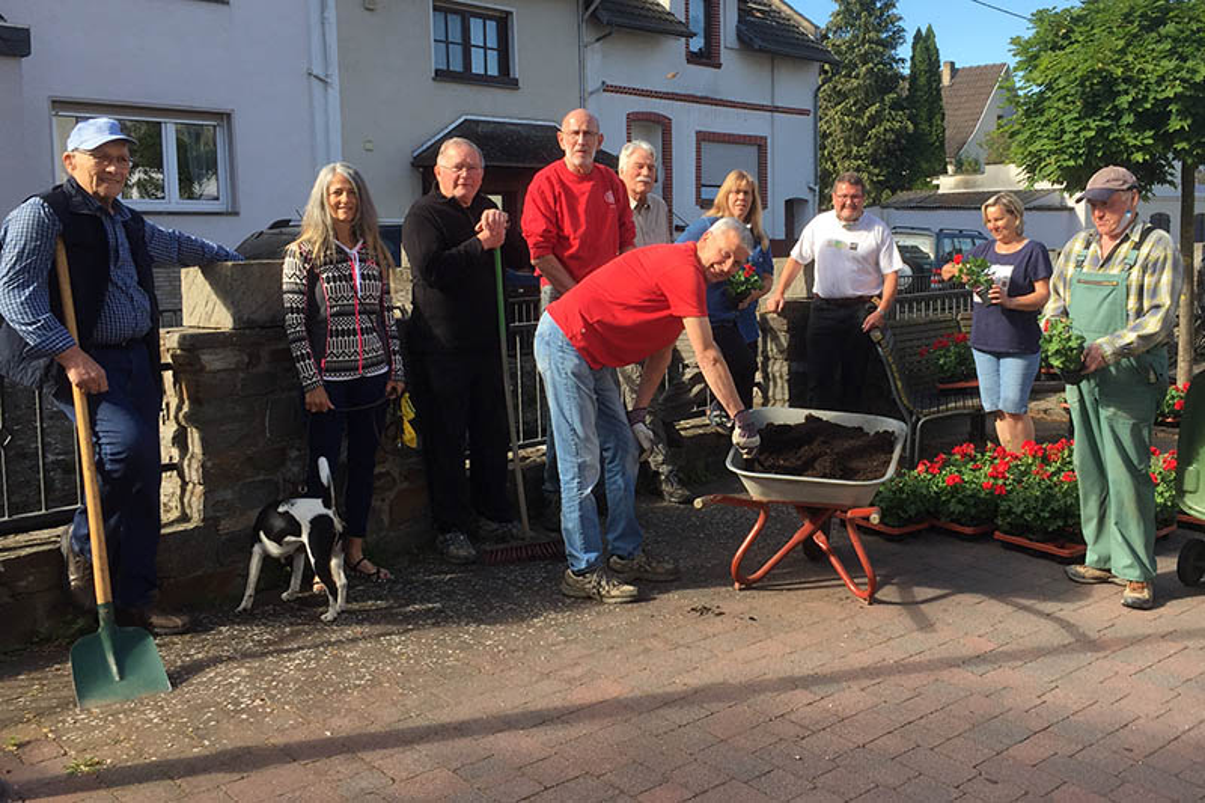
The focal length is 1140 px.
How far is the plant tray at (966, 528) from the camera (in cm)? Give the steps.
Endpoints: (934, 525), (992, 530)
Real size ≈ 33.4 cm
Size in pixels = √((992 − 934)² + (530 − 525)²) = 58 px
Depth = focal length × real size / size in pixels = 1140 × 33.4 / 58 = 656.5 cm
